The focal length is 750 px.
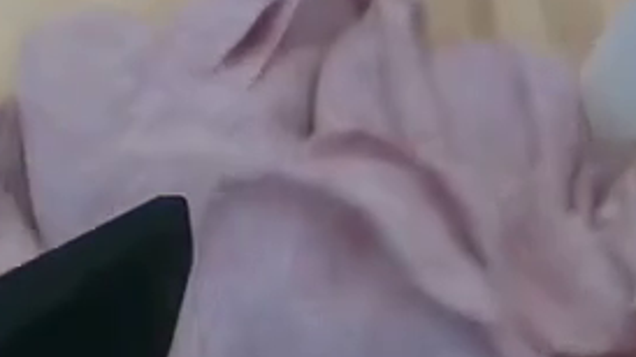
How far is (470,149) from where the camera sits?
25.6 centimetres

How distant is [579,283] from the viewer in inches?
8.47

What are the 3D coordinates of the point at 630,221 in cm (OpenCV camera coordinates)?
(10.3, 1.4, 24.2)

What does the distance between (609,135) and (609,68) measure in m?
0.033

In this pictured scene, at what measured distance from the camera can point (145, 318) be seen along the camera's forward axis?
0.094 meters

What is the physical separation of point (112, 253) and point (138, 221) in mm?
11

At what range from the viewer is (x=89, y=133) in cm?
27.4

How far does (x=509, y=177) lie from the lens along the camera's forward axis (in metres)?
0.247

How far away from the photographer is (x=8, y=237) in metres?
0.249

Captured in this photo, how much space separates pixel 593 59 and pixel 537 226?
0.154 m

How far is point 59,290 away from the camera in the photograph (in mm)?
77

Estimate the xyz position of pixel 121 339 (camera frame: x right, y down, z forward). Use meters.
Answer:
(-0.022, 0.018, 0.088)

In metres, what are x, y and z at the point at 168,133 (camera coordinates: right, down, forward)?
(-0.054, -0.017, 0.282)

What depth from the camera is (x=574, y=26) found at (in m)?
0.398

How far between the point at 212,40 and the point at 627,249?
18.0 centimetres

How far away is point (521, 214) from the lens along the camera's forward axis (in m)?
0.230
